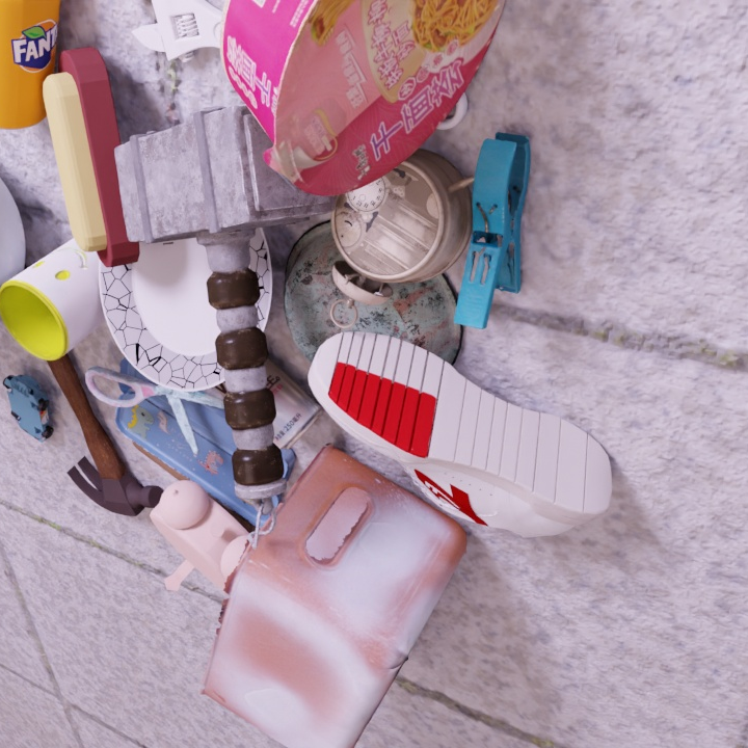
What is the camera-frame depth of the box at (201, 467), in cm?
97.8
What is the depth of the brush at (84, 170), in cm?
77.0
